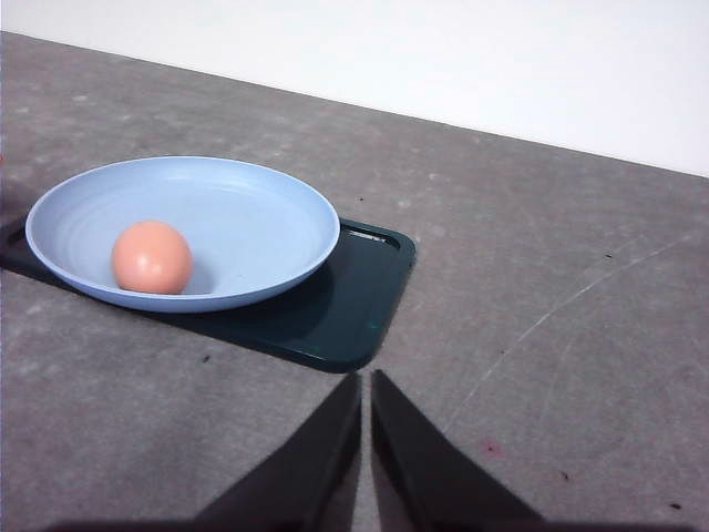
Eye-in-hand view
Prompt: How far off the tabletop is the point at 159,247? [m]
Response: Its height is 0.046 m.

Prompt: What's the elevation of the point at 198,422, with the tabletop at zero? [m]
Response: Its height is 0.000 m.

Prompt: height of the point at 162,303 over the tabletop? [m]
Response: It's 0.029 m up.

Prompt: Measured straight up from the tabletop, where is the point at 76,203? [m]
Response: It's 0.022 m up.

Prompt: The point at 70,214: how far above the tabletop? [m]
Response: Its height is 0.019 m.

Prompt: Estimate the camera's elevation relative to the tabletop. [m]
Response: It's 0.209 m up.

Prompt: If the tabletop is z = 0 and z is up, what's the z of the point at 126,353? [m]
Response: Its height is 0.000 m.

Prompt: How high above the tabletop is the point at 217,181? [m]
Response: Its height is 0.018 m.

